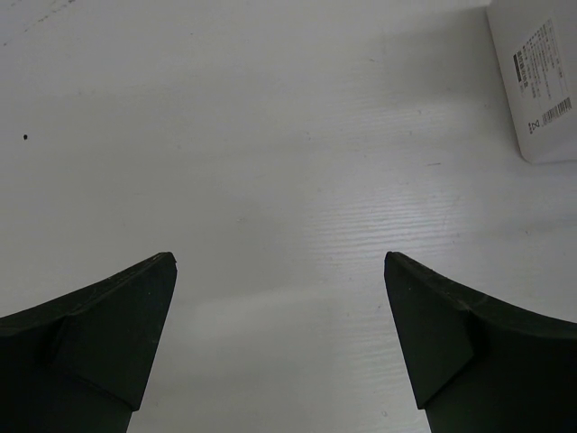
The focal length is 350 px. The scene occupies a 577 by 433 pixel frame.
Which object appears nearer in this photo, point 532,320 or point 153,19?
point 532,320

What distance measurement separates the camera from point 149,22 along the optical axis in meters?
0.296

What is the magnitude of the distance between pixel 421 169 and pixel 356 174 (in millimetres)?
49

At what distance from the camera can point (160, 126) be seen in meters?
0.276

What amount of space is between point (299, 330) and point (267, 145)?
13.8cm

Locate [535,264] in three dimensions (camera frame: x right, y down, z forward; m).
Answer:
(0.174, 0.031, 0.248)

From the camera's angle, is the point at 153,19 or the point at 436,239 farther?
the point at 153,19

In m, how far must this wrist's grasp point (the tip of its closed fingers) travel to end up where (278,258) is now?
0.105

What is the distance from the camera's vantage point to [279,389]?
236mm

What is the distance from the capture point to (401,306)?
0.129 m

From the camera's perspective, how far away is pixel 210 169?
268 millimetres

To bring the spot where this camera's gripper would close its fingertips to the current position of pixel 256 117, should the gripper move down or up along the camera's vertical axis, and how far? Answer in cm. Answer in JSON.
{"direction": "up", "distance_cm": 9.7}

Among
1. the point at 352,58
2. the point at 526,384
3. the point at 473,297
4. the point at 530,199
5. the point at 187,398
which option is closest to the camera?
the point at 526,384

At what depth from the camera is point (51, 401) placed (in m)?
0.075

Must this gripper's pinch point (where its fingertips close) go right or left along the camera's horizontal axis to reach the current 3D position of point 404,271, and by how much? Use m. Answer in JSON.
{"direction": "right", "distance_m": 0.046}

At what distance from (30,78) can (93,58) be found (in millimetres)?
54

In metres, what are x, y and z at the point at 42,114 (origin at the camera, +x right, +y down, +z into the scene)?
(-0.200, -0.087, 0.281)

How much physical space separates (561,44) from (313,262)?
206mm

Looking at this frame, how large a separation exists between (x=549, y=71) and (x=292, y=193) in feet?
0.608

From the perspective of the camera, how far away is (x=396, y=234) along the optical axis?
0.255m

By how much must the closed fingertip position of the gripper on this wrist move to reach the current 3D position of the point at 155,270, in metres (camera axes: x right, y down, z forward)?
(-0.044, 0.002, -0.019)

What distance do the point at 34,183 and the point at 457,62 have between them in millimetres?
346

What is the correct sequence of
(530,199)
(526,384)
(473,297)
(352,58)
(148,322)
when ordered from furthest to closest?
(352,58) → (530,199) → (148,322) → (473,297) → (526,384)

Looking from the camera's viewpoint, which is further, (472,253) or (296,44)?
(296,44)

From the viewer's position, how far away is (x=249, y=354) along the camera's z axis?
241 millimetres

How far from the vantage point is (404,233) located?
0.255m

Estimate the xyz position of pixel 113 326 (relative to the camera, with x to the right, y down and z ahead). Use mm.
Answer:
(-51, 30, 100)
